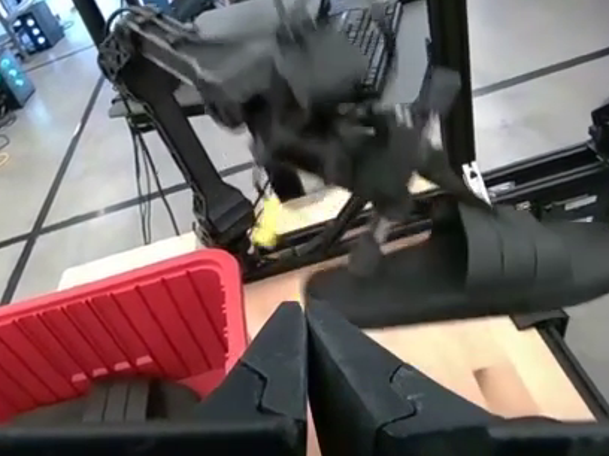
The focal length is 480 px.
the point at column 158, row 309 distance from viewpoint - 0.580 m
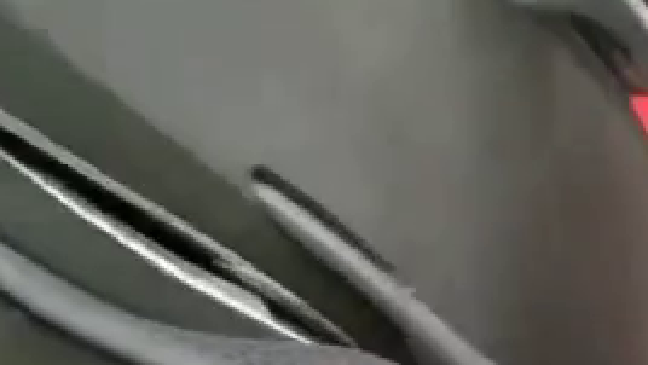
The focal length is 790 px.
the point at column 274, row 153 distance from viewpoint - 0.127 m
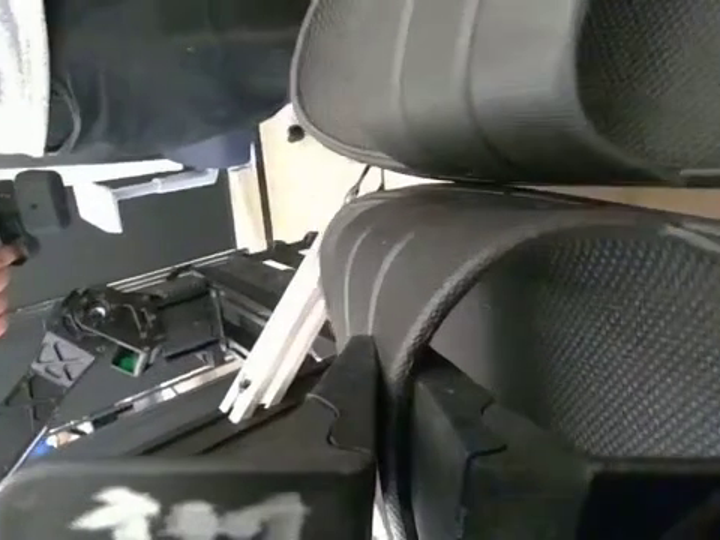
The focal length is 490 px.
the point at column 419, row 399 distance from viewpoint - 0.078 m
